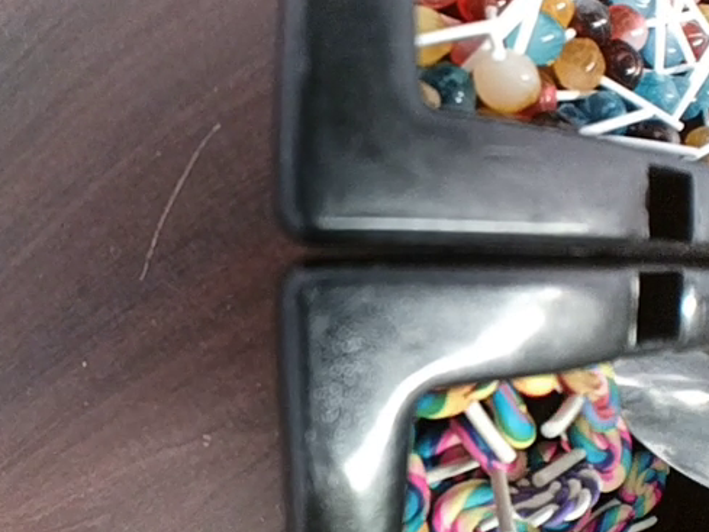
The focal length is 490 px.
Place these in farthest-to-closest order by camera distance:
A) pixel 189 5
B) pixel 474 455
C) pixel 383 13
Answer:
pixel 189 5 → pixel 474 455 → pixel 383 13

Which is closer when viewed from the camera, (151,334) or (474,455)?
(474,455)

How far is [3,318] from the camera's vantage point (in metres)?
0.145

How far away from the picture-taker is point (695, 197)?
0.043m

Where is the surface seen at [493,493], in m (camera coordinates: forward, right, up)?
(0.101, 0.033, -0.052)

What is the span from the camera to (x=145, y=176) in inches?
5.73

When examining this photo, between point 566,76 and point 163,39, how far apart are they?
125 mm

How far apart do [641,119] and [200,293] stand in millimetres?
139

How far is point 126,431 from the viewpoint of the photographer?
14.8 cm

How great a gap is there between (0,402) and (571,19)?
0.225m

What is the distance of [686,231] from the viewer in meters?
0.043

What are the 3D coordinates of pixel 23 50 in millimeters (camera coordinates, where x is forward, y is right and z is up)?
(142, -122, 84)

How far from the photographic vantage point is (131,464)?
14.8 centimetres

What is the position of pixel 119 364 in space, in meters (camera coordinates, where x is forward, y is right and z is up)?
(0.147, -0.078, -0.032)

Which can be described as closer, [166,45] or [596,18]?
[596,18]

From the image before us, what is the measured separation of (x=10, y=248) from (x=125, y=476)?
0.300 feet

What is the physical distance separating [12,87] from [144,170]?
2.72 inches

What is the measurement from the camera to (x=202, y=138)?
14.6 cm

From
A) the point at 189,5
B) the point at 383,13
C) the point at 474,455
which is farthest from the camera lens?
the point at 189,5

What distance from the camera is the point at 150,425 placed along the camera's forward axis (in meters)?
0.148

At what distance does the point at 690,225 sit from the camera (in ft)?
0.142

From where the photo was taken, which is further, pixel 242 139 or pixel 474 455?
pixel 242 139

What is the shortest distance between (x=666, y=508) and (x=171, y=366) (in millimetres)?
188
